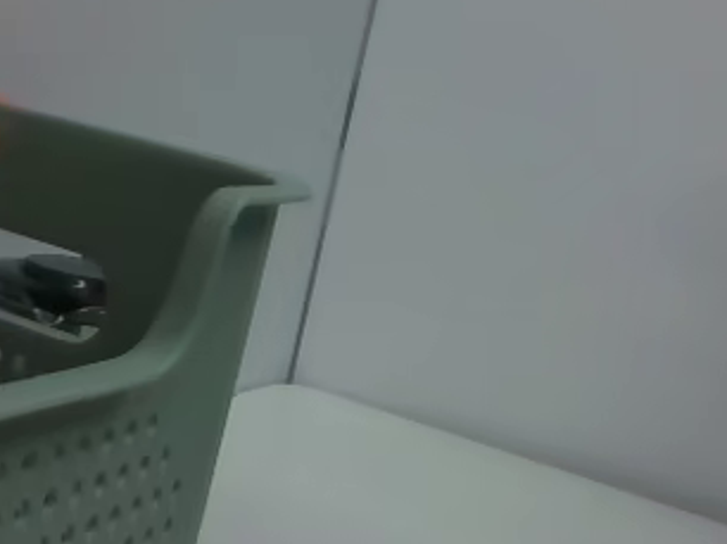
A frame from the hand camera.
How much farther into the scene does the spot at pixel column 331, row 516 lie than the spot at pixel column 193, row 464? Around 371 millimeters deeper.
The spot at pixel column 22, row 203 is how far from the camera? Close to 420 millimeters.
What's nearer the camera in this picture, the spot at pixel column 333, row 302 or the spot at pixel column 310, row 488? The spot at pixel column 310, row 488, by the look of it.
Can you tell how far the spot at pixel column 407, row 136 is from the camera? It's roughly 933 millimeters from the lens.
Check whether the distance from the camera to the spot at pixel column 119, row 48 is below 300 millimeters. no
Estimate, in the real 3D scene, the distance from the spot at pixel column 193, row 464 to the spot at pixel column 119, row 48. I get 398 millimeters.
